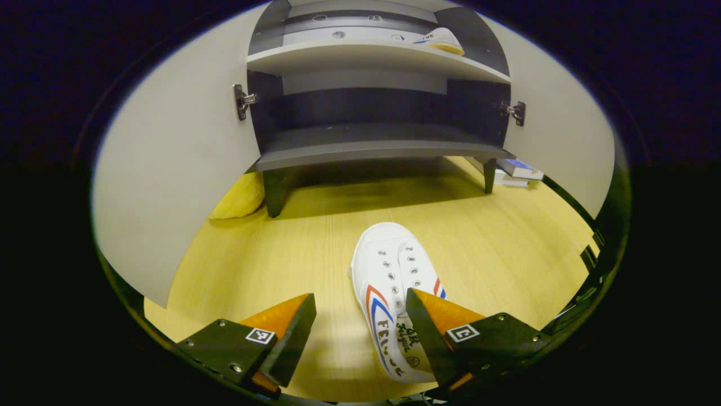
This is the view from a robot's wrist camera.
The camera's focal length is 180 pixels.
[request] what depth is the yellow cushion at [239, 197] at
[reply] 26.8 cm, roughly.
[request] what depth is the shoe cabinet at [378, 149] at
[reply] 23.8 cm, roughly.
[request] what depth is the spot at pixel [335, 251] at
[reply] 24.7 cm, roughly.
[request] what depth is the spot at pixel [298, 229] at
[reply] 28.2 cm, roughly.
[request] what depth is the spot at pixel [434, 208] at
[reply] 31.3 cm, roughly.
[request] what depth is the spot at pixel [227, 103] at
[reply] 14.4 cm, roughly.
